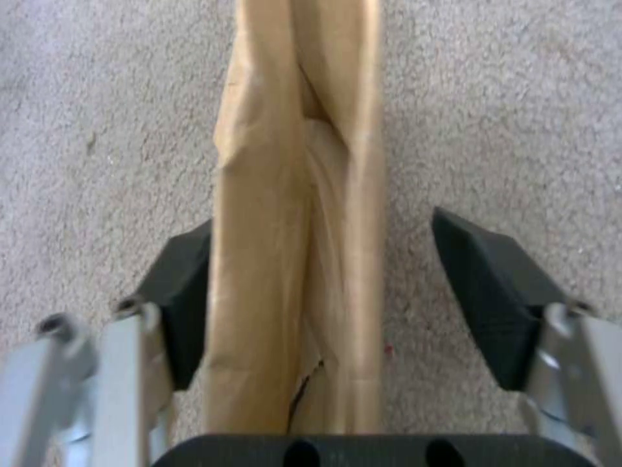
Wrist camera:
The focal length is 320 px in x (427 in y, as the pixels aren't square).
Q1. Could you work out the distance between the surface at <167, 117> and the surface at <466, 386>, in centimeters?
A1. 17.0 centimeters

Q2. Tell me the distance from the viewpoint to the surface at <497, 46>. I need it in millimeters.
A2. 140 millimeters

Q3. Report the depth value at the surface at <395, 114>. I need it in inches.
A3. 5.7 inches

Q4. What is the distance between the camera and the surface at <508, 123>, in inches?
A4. 5.2 inches

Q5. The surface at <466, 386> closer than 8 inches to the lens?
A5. Yes

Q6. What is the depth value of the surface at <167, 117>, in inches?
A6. 6.7 inches

